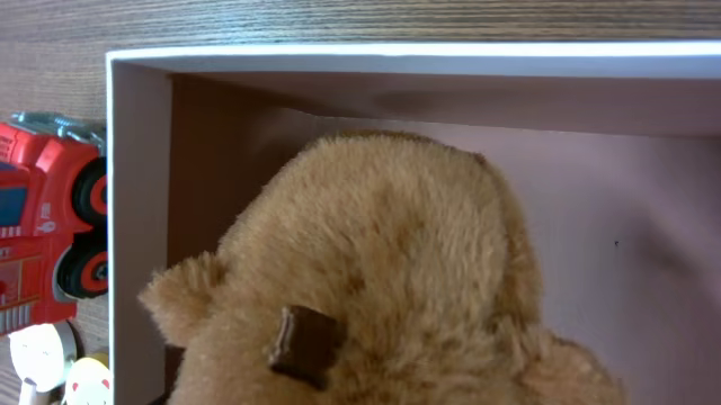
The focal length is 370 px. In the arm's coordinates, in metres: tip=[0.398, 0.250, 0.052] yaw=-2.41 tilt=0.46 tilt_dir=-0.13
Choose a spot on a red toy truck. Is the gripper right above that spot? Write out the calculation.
Red toy truck: at (53, 190)
Where the gripper would land: (403, 272)
Error right in the picture ≈ -0.149 m
Error up in the picture ≈ 0.033 m
Picture right, in the arm's axes = (cos(yaw), sin(yaw)) = (cos(-2.41), sin(-2.41)) = (-0.744, -0.668)
Picture up, in the arm's axes = (-sin(yaw), cos(yaw)) = (0.668, -0.744)
Move = error right × picture right + error up × picture up = -0.149 × (-0.744, -0.668) + 0.033 × (0.668, -0.744) = (0.133, 0.075) m
Target = tip + move = (0.398, 0.250) + (0.133, 0.075) = (0.531, 0.325) m
Distance to move = √(0.133² + 0.075²) = 0.153 m
Lined up (within 0.02 m)? 0.153 ≥ 0.02, so no
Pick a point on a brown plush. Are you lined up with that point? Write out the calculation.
Brown plush: at (376, 240)
Where the gripper would land: (403, 272)
Error right in the picture ≈ 0.010 m (measured parallel to the ground, though from here the point appears left of the landing spot)
Error up in the picture ≈ 0.030 m
Picture right, in the arm's axes = (cos(yaw), sin(yaw)) = (cos(-2.41), sin(-2.41)) = (-0.744, -0.668)
Picture up, in the arm's axes = (-sin(yaw), cos(yaw)) = (0.668, -0.744)
Move = error right × picture right + error up × picture up = 0.010 × (-0.744, -0.668) + 0.030 × (0.668, -0.744) = (0.013, -0.029) m
Target = tip + move = (0.398, 0.250) + (0.013, -0.029) = (0.411, 0.221) m
Distance to move = √(0.013² + (-0.029)²) = 0.032 m
Lined up (within 0.02 m)? 0.032 ≥ 0.02, so no
